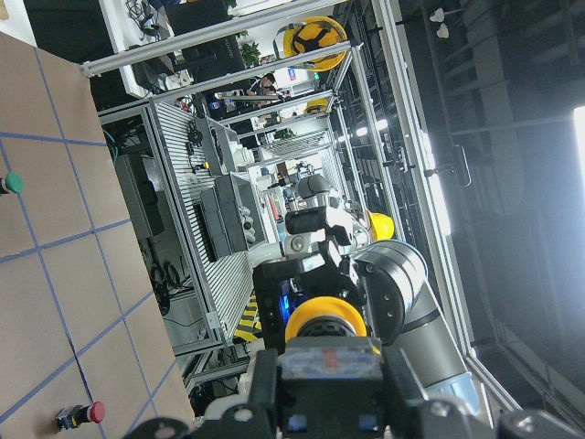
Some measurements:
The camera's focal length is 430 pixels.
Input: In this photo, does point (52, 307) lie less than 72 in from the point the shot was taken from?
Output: Yes
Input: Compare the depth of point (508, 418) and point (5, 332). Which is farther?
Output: point (5, 332)
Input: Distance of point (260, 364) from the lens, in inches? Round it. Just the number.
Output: 6
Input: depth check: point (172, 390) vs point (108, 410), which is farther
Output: point (172, 390)
